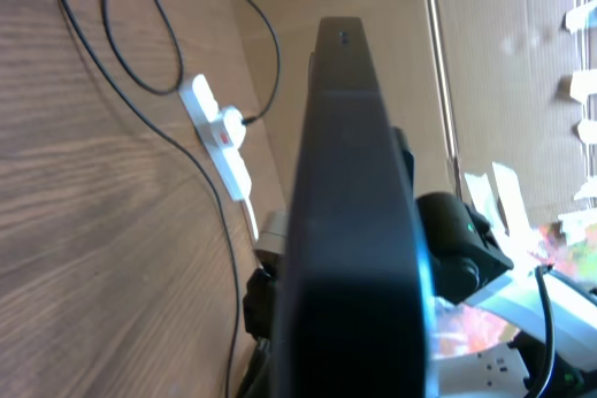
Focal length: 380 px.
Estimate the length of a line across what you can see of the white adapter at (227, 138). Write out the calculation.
Real size: about 19.9 cm
Edges: (196, 75), (251, 187)
Apparent size = sqrt((251 - 196)^2 + (187 - 75)^2) = 125 px
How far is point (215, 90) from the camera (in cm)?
65.7
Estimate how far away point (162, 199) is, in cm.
42.7
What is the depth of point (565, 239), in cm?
92.8
